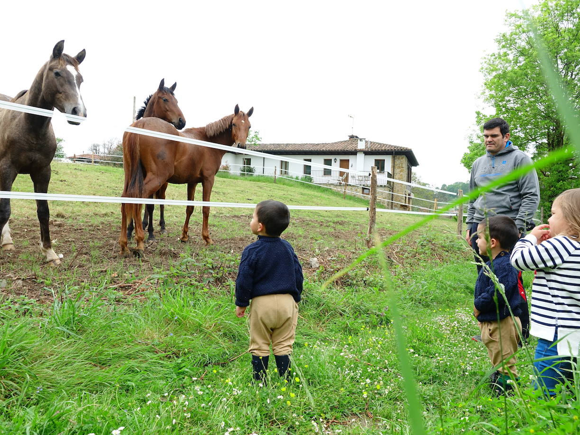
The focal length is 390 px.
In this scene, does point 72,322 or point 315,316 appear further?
point 315,316

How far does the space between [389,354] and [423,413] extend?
80 centimetres

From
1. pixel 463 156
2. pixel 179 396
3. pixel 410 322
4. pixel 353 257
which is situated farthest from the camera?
pixel 463 156

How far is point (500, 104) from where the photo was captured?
20.3 meters

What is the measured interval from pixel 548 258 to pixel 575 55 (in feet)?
68.6

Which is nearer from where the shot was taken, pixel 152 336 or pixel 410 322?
pixel 152 336

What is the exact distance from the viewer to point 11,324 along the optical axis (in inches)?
95.6

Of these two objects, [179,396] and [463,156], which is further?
[463,156]

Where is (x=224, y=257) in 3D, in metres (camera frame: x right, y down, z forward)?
(-0.73, 0.45, 4.30)

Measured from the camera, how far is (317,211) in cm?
1452

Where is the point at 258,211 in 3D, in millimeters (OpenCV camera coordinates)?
(-211, -40, 2605)

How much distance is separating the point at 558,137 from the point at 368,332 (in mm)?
18682

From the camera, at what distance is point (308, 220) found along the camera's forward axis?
1043cm

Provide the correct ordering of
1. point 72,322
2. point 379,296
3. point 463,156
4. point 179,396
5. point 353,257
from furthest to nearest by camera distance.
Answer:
point 463,156 → point 353,257 → point 379,296 → point 72,322 → point 179,396

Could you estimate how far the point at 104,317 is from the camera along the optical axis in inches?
109

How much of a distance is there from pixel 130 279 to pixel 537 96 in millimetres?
21575

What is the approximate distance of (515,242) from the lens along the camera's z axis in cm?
261

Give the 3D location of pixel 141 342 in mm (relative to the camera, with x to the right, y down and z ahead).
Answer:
(-1004, 843, 2622)

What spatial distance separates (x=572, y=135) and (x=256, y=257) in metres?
2.34

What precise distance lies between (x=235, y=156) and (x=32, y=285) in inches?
1348

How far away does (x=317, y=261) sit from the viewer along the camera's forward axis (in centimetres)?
517

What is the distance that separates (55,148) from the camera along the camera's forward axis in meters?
4.33

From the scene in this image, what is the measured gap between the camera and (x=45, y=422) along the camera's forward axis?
164 cm
